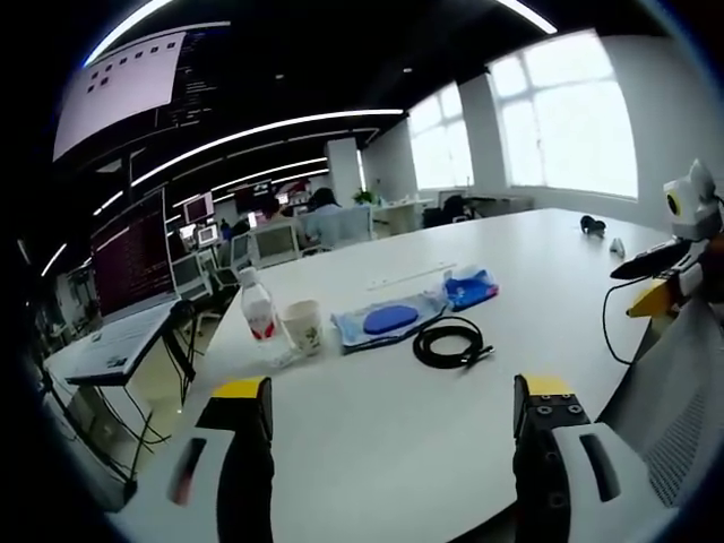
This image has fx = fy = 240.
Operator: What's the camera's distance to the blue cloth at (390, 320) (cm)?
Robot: About 45.5 cm.
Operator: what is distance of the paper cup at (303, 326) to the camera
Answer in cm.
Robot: It's about 37.9 cm away.
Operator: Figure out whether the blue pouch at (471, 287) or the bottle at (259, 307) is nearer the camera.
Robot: the bottle
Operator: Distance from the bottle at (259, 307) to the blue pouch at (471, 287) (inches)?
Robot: Somewhere around 17.1 in.
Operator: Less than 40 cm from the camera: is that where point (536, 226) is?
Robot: No
